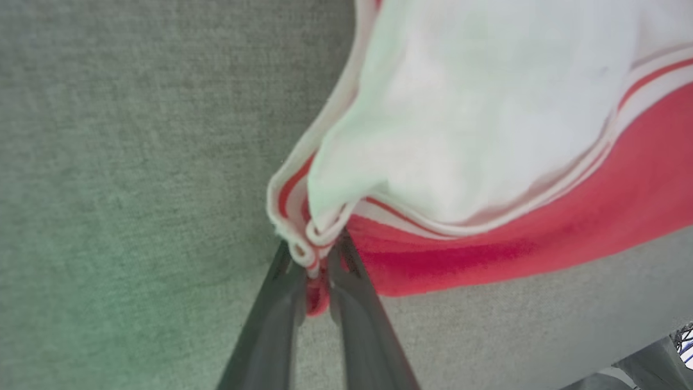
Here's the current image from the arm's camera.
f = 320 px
I'd like the distance from the camera to the spot at pixel (99, 124). Roughly is fine. Use a full sentence.
The spot at pixel (99, 124) has a depth from the camera of 78 mm.
I'd like the distance from the camera to the spot at pixel (322, 54). Roughly is fine. Use a full sentence.
The spot at pixel (322, 54) has a depth from the camera of 89 mm.
I'd like the distance from the camera to the spot at pixel (233, 272). Roughly is fine. Use a full sentence.
The spot at pixel (233, 272) has a depth from the camera of 104 mm.
I'd like the distance from the camera to the spot at pixel (84, 127). Roughly is fine. Use a full sentence.
The spot at pixel (84, 127) has a depth from the camera of 77 mm.
I'd like the distance from the camera to the spot at pixel (176, 360). Roughly is fine. Use a full sentence.
The spot at pixel (176, 360) has a depth from the camera of 109 mm.
I'd like the distance from the camera to the spot at pixel (29, 88). Roughly is fine. Use a full sentence.
The spot at pixel (29, 88) has a depth from the camera of 69 mm.
